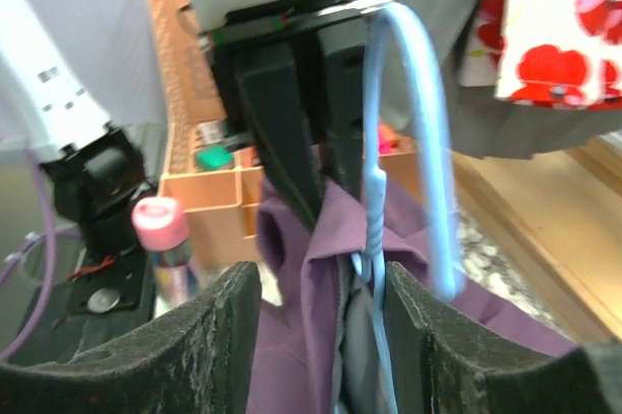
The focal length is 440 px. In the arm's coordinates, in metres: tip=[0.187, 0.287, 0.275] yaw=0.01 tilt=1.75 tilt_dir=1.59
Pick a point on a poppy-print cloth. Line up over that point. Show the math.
Poppy-print cloth: at (597, 39)
Where the gripper would land: (320, 312)
Offset right in the picture ≈ 0.179 m
Offset up in the picture ≈ 0.197 m
Picture right, in the arm's axes = (cos(yaw), sin(yaw)) = (cos(0.01), sin(0.01)) = (1.000, 0.010)
Picture up, in the arm's axes = (-sin(yaw), cos(yaw)) = (-0.010, 1.000)
Move = offset right × picture right + offset up × picture up = 0.179 × (1.000, 0.010) + 0.197 × (-0.010, 1.000) = (0.177, 0.199) m
New position = tip + move = (0.187, 0.287) + (0.177, 0.199) = (0.364, 0.486) m
Distance to move = √(0.177² + 0.199²) = 0.266 m
Lined up already (within 0.02 m)? 0.266 ≥ 0.02, so no
